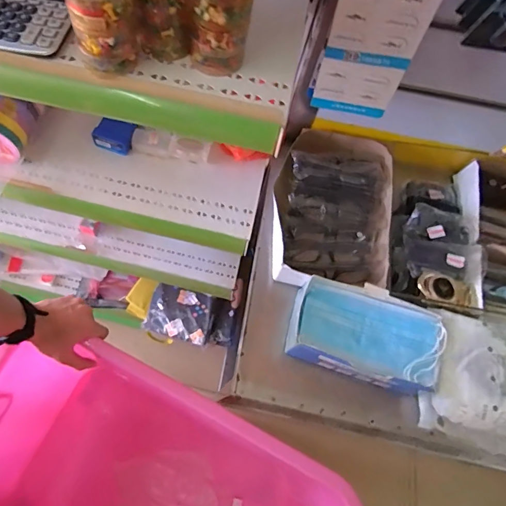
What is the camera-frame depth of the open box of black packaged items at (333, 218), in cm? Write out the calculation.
Edges: (334, 133), (334, 281)
Actual size across the view ≈ 25.0 cm
Size in pixels = 281 − 133 = 148 px
Focal length ≈ 380 px
Distance from the camera = focal length × actual size ÷ size in pixels = 380 × 25.0 ÷ 148 = 64.2 cm
